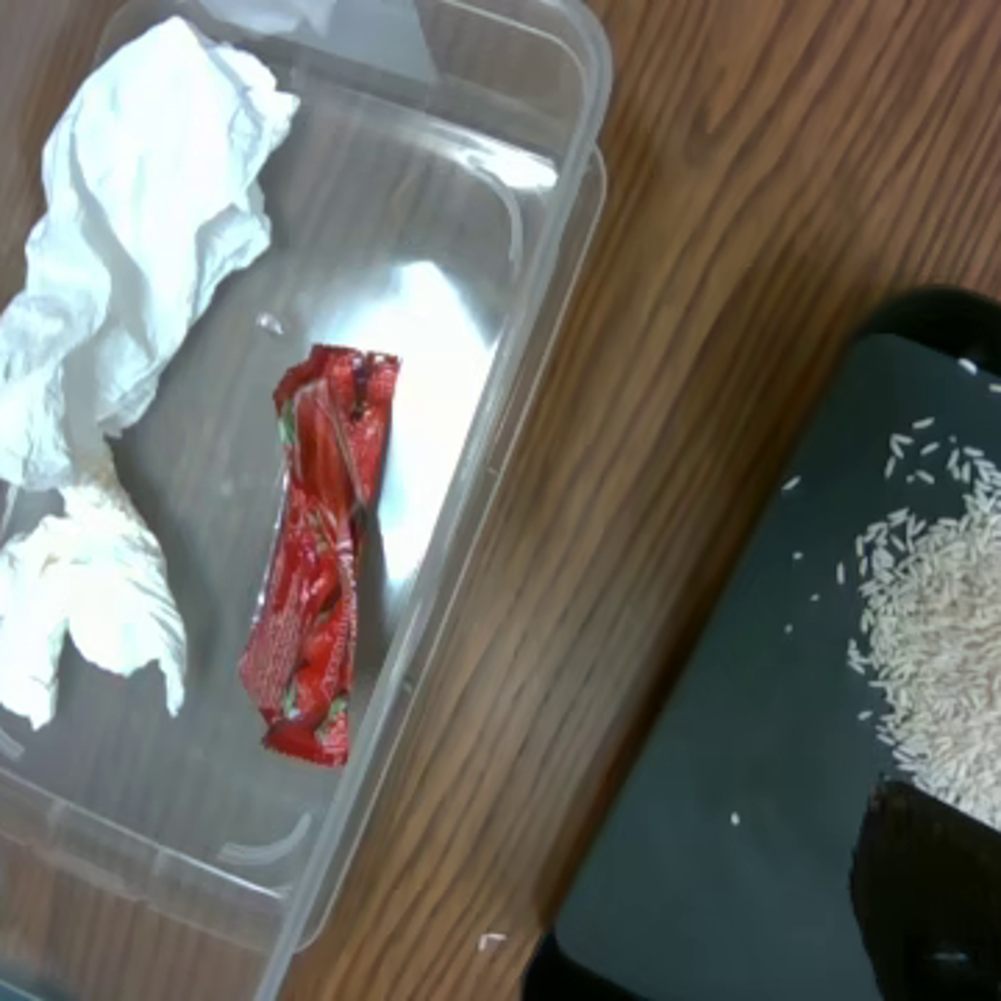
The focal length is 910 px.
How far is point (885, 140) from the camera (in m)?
0.290
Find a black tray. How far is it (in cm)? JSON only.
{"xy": [707, 913], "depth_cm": 32.0}
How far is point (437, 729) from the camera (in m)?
0.335
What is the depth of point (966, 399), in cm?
28.8
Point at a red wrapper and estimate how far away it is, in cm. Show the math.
Position in the image: (335, 390)
Edges: (286, 751), (340, 349)
Size in the image = √((340 - 286)² + (751 - 349)²) = 406 px
True size ≈ 13.4 cm
Distance from the camera = focal length · true size / size in the image = 910 · 13.4 / 406 = 30.0 cm
